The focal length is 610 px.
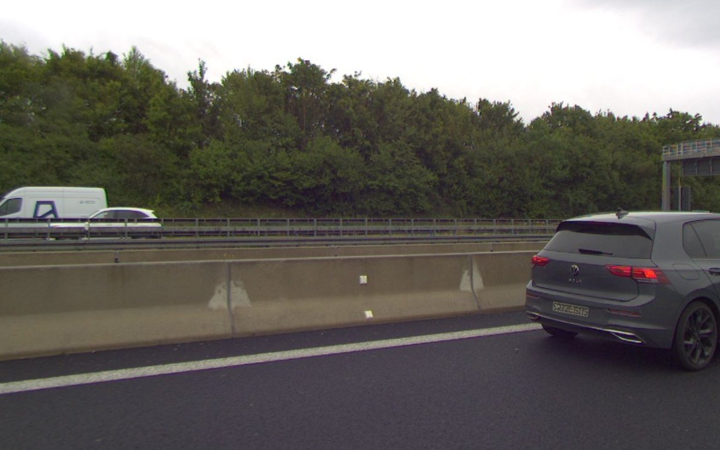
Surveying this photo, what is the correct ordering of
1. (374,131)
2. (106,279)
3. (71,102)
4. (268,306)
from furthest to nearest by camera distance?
(374,131)
(71,102)
(268,306)
(106,279)

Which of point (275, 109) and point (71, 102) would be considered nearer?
point (71, 102)

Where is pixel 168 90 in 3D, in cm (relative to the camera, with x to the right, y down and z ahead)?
(-1418, -961, 4475)

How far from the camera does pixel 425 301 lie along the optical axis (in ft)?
26.6

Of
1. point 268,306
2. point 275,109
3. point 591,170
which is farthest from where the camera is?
point 591,170

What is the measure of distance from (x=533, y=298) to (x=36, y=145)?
41420 millimetres

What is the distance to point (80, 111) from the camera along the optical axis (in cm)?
4349

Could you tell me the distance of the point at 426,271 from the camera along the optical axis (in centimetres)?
821

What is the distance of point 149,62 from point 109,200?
3162cm

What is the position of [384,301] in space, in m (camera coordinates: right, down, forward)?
(0.31, 0.93, 7.76)

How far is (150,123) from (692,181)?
63083 mm

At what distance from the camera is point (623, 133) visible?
71567 mm

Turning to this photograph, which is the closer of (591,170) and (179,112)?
(179,112)

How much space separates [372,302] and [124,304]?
2.96 metres

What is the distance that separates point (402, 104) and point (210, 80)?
16597 millimetres

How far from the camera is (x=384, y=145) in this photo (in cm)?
5380

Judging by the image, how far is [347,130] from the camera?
53.2 meters

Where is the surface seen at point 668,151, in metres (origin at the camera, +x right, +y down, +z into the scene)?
(32.38, -7.36, 63.74)

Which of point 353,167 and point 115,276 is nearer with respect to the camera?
point 115,276

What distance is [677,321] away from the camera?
569cm

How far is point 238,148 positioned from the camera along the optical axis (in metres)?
44.2

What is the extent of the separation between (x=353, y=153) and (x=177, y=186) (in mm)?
13701

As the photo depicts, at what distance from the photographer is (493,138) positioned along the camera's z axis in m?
58.0
